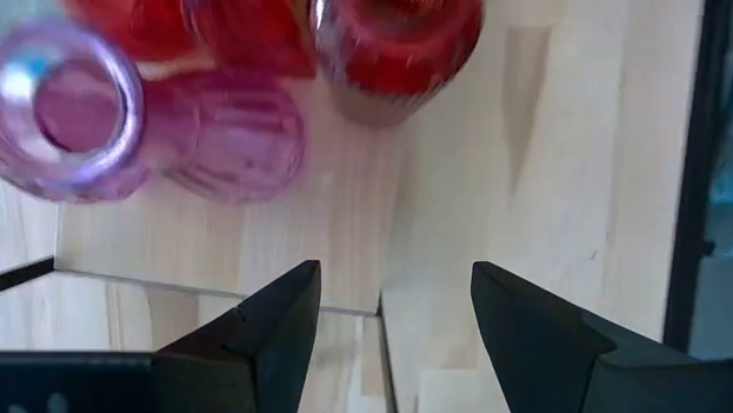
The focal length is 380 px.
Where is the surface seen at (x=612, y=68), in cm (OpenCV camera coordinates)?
(17.3, -9.7, 26.6)

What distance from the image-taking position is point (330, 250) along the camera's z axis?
229mm

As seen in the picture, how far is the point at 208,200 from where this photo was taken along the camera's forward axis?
224 millimetres

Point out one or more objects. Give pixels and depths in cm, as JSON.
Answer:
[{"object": "pink vase", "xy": [65, 108], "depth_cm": 8.1}, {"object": "red vase", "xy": [394, 45], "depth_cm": 9.5}]

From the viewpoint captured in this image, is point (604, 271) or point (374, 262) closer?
point (374, 262)

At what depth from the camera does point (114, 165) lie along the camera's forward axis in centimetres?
8.3

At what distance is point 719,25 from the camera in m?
0.262

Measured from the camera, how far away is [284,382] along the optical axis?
2.87 inches

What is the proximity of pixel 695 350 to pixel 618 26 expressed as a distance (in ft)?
0.826

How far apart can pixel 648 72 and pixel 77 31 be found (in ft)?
1.068

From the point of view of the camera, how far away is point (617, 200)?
27.6cm

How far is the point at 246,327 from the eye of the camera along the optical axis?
0.216 feet

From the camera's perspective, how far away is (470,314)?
28.3cm

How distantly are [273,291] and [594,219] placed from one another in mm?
271

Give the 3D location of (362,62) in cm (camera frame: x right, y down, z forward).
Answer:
(-0.1, -3.7, 9.9)

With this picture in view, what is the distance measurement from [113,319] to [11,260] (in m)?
0.082

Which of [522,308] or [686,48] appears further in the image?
[686,48]
